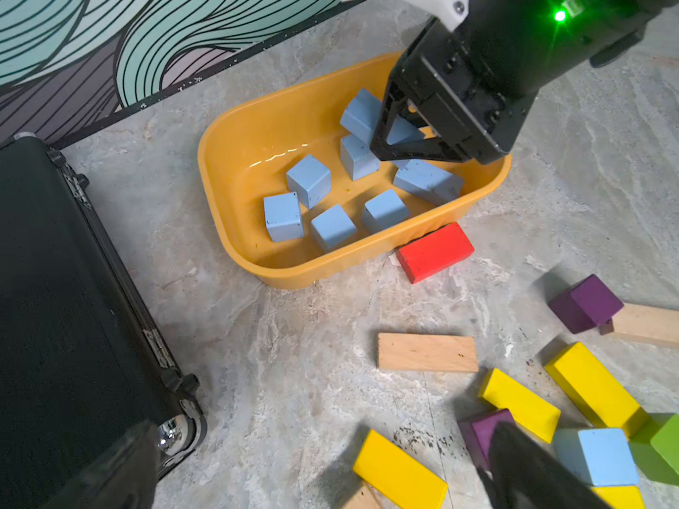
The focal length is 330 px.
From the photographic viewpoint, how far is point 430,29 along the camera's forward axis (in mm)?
162

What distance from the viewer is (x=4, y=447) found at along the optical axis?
7.54 inches

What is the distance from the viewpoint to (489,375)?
266 mm

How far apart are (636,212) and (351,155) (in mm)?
276

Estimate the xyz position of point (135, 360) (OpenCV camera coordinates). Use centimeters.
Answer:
(-13.3, 6.4, 21.2)

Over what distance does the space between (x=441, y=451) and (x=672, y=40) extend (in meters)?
0.53

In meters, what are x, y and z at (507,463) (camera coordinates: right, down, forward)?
(0.043, 0.051, 0.090)

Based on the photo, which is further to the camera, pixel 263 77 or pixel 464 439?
pixel 263 77

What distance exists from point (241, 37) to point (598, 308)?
0.48m

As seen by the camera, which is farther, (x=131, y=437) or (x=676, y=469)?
(x=676, y=469)

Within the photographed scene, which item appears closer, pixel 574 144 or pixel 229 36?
pixel 574 144

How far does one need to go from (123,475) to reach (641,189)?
17.66 inches

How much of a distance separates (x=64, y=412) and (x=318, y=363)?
0.17 m

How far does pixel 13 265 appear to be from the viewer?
0.770 feet

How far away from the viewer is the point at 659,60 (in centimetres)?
40.8

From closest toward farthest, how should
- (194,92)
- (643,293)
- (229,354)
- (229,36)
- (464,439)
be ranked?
(464,439), (229,354), (643,293), (194,92), (229,36)

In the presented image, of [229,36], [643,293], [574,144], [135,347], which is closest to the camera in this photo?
[135,347]

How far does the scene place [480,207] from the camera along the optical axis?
1.085 feet

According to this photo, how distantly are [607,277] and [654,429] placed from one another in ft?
0.38

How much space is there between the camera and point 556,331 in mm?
286

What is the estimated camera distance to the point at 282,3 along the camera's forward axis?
0.44 metres

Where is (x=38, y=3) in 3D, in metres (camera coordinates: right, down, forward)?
(-0.287, -0.225, 0.295)

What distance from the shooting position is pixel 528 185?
1.119 ft
